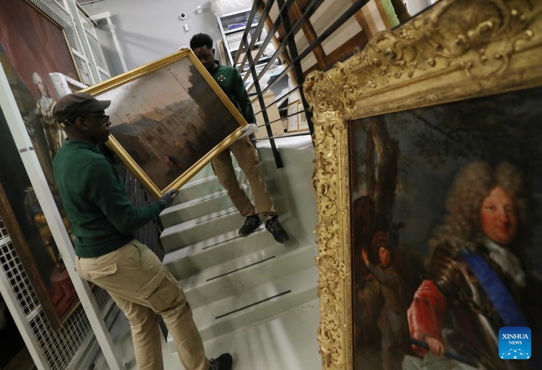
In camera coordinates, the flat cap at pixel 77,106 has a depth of 1.43 meters.
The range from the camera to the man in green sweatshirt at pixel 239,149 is 2.26 meters.
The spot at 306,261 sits 2.33 meters from the camera.
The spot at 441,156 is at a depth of 0.85 meters.
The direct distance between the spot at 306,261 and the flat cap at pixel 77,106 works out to 1.76 meters.
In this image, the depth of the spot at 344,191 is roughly 1.10 meters.
